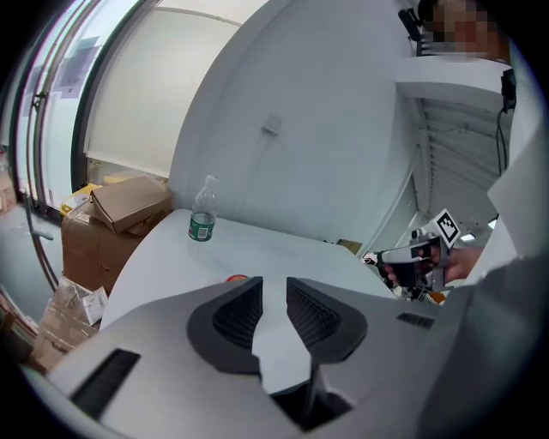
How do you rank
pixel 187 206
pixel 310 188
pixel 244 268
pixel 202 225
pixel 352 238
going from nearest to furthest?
pixel 202 225, pixel 244 268, pixel 187 206, pixel 310 188, pixel 352 238

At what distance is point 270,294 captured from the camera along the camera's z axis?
324 mm

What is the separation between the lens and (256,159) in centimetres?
57.7

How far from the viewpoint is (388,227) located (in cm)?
228.5

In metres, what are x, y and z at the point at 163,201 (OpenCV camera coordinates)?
(-0.415, -0.063, 0.393)

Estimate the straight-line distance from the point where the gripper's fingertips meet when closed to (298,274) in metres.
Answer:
0.37

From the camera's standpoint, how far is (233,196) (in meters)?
0.61

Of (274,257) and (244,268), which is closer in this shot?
(244,268)

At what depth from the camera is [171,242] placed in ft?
1.06

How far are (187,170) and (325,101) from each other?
0.78 meters

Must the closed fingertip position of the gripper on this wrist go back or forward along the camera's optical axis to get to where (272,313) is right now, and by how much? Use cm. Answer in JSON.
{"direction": "forward", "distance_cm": 16.3}

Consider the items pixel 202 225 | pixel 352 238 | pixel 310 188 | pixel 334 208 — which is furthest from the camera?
pixel 352 238

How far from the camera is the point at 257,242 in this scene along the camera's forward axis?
0.52m

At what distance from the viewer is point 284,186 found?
696 mm

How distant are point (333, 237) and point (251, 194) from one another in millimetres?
848

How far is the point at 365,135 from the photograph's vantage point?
74.2cm

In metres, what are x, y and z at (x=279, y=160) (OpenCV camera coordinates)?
(0.022, -0.289, 0.620)

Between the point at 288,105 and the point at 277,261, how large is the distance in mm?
700

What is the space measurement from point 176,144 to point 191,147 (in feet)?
0.21

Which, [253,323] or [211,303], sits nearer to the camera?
[211,303]

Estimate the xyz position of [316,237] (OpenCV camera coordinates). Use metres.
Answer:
(0.341, 0.162, 1.017)

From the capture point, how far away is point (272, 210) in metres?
0.74

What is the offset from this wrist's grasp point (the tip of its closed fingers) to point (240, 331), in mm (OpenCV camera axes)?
(-33, 31, -34)

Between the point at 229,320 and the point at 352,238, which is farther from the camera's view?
the point at 352,238

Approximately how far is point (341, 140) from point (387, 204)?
1.28 metres

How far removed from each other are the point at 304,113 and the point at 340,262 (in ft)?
2.64

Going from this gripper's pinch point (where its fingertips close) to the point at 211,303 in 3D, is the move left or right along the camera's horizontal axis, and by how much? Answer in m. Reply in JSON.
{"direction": "left", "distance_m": 0.045}
